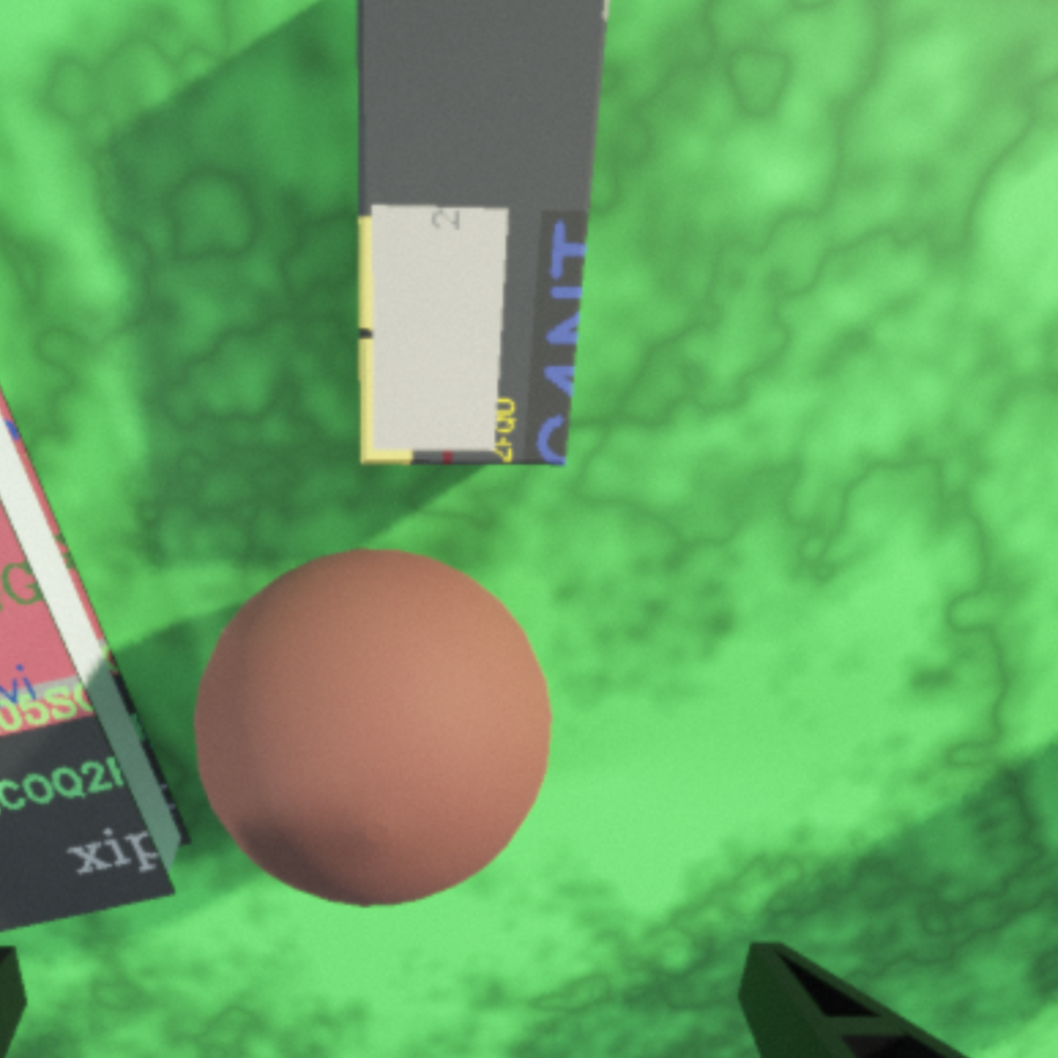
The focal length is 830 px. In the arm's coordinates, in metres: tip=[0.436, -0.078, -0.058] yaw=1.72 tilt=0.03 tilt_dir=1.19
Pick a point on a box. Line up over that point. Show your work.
Box: at (474, 176)
Going straight down, the gripper lands at: (385, 876)
Gap right in the picture ~ 0.011 m
Gap up in the picture ~ 0.086 m
Picture right, in the arm's axes = (cos(yaw), sin(yaw)) = (cos(1.72), sin(1.72)) = (-0.149, 0.989)
Picture up, in the arm's axes = (-sin(yaw), cos(yaw)) = (-0.989, -0.149)
Move = gap right * picture right + gap up * picture up = 0.011 * (-0.149, 0.989) + 0.086 * (-0.989, -0.149) = (-0.087, -0.002) m
New position = tip + move = (0.436, -0.078) + (-0.087, -0.002) = (0.349, -0.080) m
Length of the move = sqrt((-0.087)**2 + (-0.002)**2) = 0.087 m
Lined up already (within 0.02 m)? 0.087 >= 0.02, so no
